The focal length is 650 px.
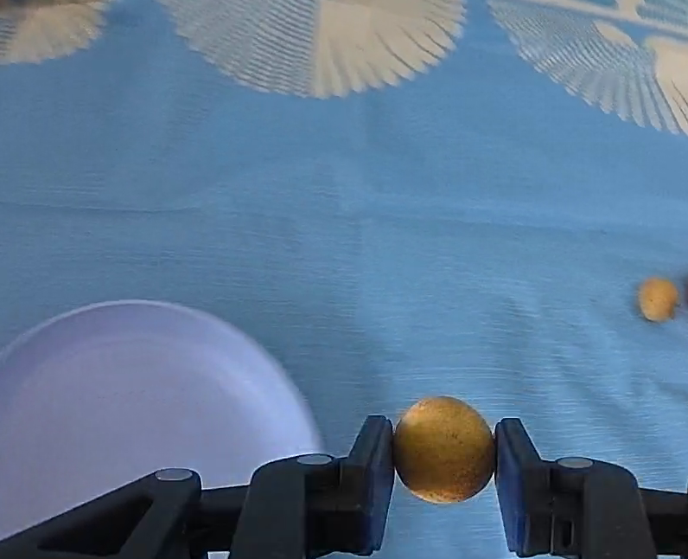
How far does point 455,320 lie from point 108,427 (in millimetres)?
205

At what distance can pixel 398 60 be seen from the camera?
0.485 m

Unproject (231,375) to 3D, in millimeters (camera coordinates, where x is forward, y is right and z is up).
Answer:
(332, -60, -50)

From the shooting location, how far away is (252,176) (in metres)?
0.418

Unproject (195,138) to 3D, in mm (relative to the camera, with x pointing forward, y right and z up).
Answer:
(430, -104, 96)

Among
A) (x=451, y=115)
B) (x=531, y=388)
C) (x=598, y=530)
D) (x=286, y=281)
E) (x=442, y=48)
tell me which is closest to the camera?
(x=598, y=530)

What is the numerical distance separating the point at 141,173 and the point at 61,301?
103 mm

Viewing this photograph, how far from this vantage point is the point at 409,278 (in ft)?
1.264

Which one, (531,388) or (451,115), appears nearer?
(531,388)

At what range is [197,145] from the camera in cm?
42.7

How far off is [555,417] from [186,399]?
20.1 cm

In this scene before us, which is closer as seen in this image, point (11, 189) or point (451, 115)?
point (11, 189)

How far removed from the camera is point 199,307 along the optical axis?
1.202 feet

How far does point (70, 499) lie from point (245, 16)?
0.378m

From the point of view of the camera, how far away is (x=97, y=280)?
0.370 meters

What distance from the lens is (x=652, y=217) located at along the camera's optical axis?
417 mm

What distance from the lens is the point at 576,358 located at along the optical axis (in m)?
0.360
